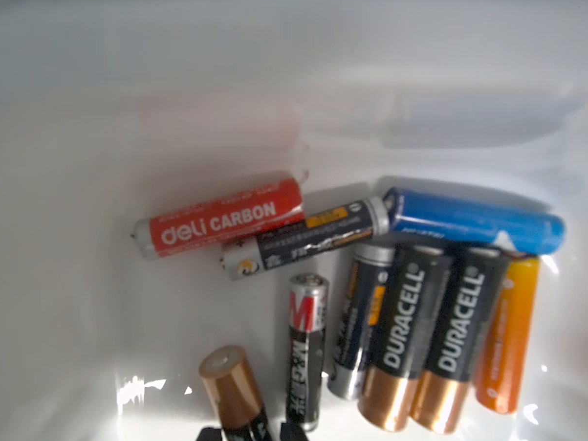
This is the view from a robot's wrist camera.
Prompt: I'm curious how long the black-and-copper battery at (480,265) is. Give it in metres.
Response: 0.05 m

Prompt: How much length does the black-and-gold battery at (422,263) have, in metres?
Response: 0.05 m

